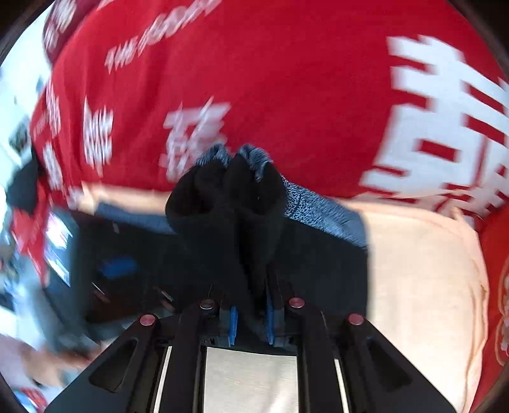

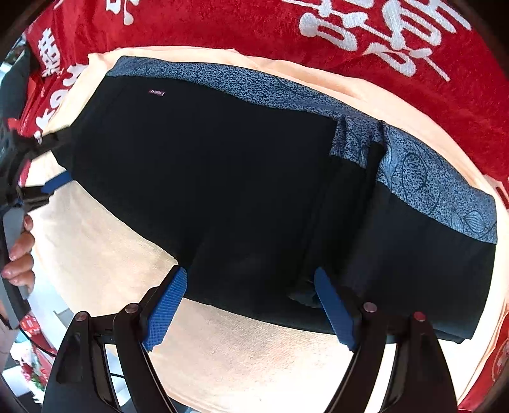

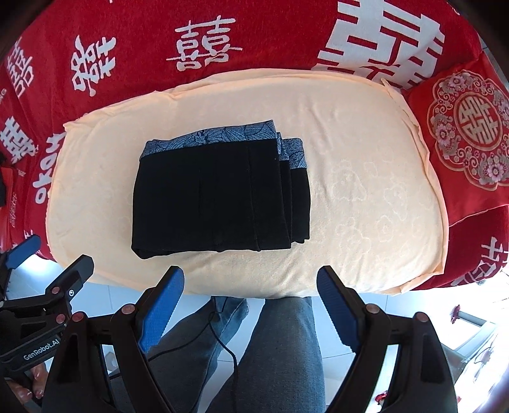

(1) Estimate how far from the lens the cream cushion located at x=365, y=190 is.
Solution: That's 329 millimetres.
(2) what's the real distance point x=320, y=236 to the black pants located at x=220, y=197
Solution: It's about 184 millimetres.
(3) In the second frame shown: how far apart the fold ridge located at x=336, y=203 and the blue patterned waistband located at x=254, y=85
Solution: I get 138 millimetres.
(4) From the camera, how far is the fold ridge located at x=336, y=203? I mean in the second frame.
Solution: Roughly 134 millimetres from the viewpoint.
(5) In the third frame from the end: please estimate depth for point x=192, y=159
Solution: The depth is 304 millimetres.
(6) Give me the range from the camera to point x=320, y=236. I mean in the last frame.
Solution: 330 millimetres from the camera.
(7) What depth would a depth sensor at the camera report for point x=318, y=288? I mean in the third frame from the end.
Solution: About 219 millimetres from the camera.
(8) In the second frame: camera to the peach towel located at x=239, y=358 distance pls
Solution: Maybe 138 millimetres.
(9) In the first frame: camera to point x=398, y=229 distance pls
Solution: About 239 millimetres from the camera.
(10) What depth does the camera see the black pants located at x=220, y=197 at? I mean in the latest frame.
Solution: The camera is 277 millimetres from the black pants located at x=220, y=197.
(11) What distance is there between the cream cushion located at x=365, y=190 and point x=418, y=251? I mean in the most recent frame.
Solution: 199 millimetres or so.
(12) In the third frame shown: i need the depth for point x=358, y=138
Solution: Depth: 344 millimetres.
